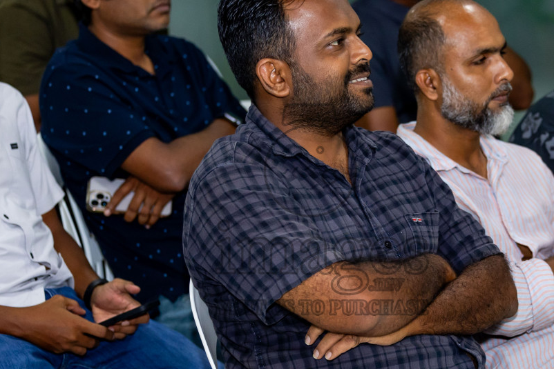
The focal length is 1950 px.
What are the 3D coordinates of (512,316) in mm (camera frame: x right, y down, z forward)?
(457, 256, 3786)

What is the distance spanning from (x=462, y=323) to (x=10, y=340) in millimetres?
1046

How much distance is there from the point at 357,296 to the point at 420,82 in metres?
1.52

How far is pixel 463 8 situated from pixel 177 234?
105cm

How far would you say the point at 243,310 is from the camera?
3308 mm

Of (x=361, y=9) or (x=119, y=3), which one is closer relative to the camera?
(x=119, y=3)

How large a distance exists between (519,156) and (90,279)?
108 cm

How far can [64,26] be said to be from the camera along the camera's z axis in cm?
647

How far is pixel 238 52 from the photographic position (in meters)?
3.74

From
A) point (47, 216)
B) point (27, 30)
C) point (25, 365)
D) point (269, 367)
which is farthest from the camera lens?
point (27, 30)

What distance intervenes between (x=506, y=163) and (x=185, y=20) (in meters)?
3.32

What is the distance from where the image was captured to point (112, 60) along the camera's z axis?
5.25m

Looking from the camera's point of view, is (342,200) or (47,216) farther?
(47,216)

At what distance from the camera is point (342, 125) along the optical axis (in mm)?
3701

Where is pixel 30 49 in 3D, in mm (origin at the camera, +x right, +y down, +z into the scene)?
(-787, -433, 6276)

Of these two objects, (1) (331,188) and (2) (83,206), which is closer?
(1) (331,188)

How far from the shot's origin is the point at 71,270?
480 cm

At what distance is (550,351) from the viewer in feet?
13.8

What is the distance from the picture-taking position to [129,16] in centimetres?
528

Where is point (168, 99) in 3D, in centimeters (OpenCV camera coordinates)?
(-30, -23, 539)

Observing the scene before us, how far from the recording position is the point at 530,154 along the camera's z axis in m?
4.69

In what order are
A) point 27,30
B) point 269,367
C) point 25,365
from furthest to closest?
point 27,30, point 25,365, point 269,367

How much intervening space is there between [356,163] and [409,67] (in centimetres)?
101
